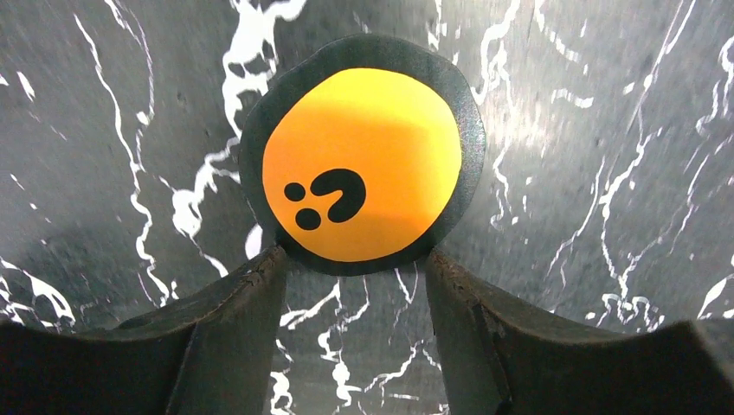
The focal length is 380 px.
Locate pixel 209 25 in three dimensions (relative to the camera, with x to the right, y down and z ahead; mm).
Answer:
(-45, -55, 110)

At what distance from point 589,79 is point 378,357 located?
0.478 feet

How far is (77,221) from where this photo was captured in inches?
5.82

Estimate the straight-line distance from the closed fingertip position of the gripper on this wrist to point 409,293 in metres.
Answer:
0.032

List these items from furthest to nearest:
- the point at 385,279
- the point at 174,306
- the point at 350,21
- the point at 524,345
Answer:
the point at 385,279, the point at 350,21, the point at 174,306, the point at 524,345

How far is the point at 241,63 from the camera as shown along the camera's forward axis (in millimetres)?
115

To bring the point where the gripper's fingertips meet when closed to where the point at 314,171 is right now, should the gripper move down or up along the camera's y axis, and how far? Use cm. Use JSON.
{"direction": "up", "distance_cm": 3.1}

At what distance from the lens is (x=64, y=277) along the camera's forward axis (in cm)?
16.4

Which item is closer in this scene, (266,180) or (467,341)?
(467,341)

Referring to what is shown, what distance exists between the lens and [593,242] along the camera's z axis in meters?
0.144

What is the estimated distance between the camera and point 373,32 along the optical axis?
0.358 ft

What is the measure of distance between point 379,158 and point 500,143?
4.1 cm

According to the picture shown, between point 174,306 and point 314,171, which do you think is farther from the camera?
point 314,171

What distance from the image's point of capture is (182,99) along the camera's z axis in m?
0.122

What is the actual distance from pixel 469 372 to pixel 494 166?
2.77 inches

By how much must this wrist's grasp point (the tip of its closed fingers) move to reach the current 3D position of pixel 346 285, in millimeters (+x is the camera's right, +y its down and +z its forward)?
(-3, 14, 11)

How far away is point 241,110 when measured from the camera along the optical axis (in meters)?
0.123

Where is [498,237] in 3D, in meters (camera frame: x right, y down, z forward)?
(0.054, 0.010, 0.145)

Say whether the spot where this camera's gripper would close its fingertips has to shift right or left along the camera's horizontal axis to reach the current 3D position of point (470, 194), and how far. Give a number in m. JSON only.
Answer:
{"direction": "right", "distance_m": 0.042}

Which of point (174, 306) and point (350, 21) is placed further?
point (350, 21)

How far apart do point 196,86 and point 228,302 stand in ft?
0.237

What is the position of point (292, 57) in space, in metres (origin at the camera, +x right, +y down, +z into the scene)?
(-0.020, -0.047, 0.114)

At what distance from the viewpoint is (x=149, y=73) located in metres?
0.117

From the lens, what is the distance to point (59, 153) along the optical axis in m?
0.133

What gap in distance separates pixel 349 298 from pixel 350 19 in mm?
109

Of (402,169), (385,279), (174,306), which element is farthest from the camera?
(385,279)

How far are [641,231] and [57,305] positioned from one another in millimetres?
254
